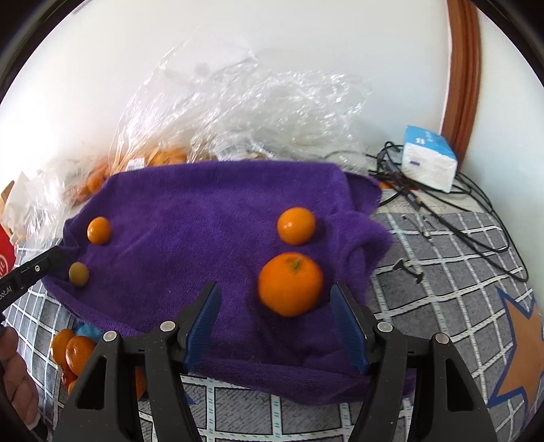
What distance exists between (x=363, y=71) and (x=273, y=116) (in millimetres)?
200

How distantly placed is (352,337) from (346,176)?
0.184 meters

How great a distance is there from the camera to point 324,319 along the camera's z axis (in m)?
0.131

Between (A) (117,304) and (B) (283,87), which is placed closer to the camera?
(A) (117,304)

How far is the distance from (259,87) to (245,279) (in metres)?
0.267

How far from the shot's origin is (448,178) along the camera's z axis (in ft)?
0.723

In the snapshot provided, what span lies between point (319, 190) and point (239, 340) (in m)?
0.162

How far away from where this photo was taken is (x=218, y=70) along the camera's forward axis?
26.1 centimetres

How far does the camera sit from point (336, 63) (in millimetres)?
265

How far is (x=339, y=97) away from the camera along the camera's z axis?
0.218 metres

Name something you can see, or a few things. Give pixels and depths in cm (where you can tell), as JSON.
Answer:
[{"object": "large mandarin", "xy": [290, 283], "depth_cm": 12.1}, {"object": "white-blue box", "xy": [429, 161], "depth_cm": 22.7}, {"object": "purple towel", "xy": [204, 210], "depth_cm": 21.8}, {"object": "smaller orange", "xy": [295, 226], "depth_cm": 16.6}, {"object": "small brownish-green fruit", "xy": [79, 274]}]

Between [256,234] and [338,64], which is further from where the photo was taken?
[338,64]

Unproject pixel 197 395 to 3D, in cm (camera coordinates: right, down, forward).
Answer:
(-5.2, 10.9, 10.0)

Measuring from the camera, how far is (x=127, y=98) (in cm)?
27.5

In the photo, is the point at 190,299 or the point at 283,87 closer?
the point at 190,299

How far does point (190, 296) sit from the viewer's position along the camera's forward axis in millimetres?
148

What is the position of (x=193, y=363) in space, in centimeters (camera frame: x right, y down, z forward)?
(-3.1, 5.0, 6.3)

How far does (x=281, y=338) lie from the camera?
12.4 cm
